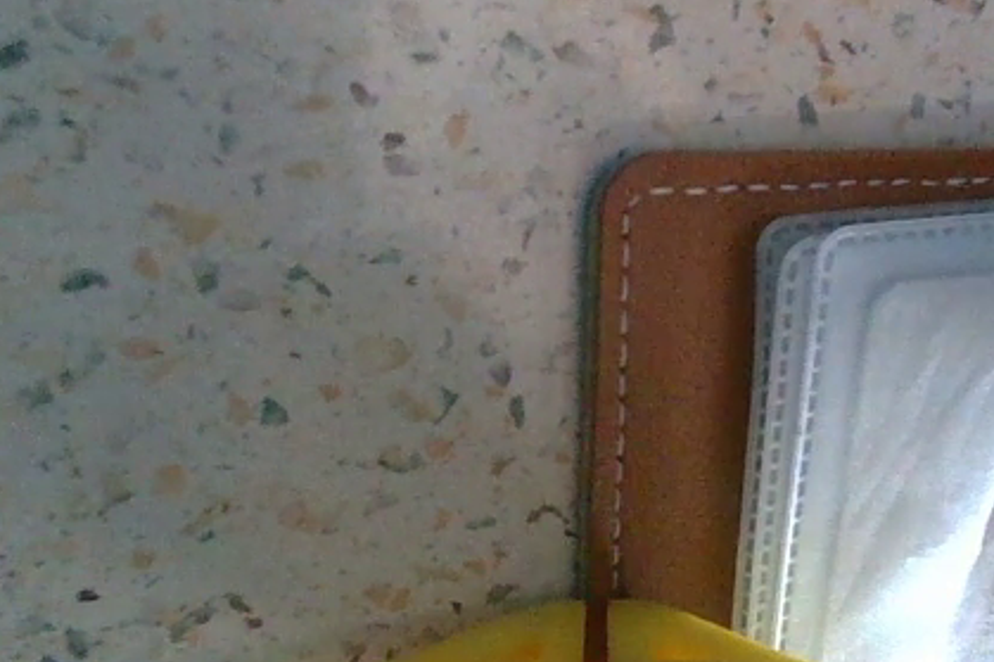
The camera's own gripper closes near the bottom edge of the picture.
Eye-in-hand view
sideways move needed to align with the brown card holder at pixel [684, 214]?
right 8 mm
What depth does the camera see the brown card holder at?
81 mm
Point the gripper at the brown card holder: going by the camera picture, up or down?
up
